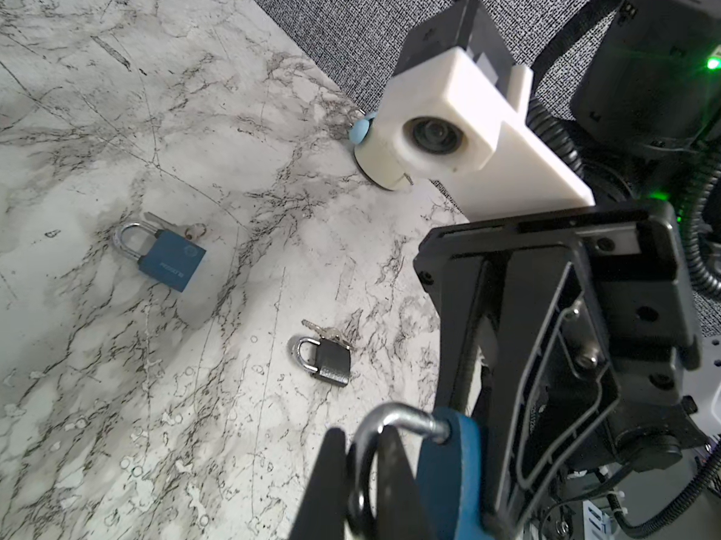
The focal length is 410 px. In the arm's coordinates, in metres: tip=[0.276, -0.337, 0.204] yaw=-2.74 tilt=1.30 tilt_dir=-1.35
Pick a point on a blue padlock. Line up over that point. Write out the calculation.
Blue padlock: pixel (172, 259)
Going straight down, the gripper lands at: (354, 454)
Error right in the image ≈ -0.037 m
Error up in the image ≈ 0.163 m
Image right, in the arm's axes = (cos(yaw), sin(yaw)) = (cos(-2.74), sin(-2.74)) = (-0.920, -0.391)
Image up, in the arm's axes = (-sin(yaw), cos(yaw)) = (0.391, -0.920)
Move = error right · image right + error up · image up = -0.037 · (-0.920, -0.391) + 0.163 · (0.391, -0.920) = (0.098, -0.135) m
Goal = tip + move = (0.276, -0.337) + (0.098, -0.135) = (0.374, -0.472) m
Length of the move = √(0.098² + (-0.135)²) = 0.167 m
Already lined up (within 0.02 m)? 0.167 ≥ 0.02, so no
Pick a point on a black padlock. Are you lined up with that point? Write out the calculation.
Black padlock: pixel (330, 367)
Going straight down, the gripper lands at: (354, 454)
Error right in the image ≈ 0.103 m, ignoring height (the point only appears left of the landing spot because of the viewpoint)
Error up in the image ≈ 0.122 m
Image right, in the arm's axes = (cos(yaw), sin(yaw)) = (cos(-2.74), sin(-2.74)) = (-0.920, -0.391)
Image up, in the arm's axes = (-sin(yaw), cos(yaw)) = (0.391, -0.920)
Move = error right · image right + error up · image up = 0.103 · (-0.920, -0.391) + 0.122 · (0.391, -0.920) = (-0.047, -0.153) m
Goal = tip + move = (0.276, -0.337) + (-0.047, -0.153) = (0.229, -0.490) m
Length of the move = √((-0.047)² + (-0.153)²) = 0.160 m
Lined up (within 0.02 m)? 0.160 ≥ 0.02, so no
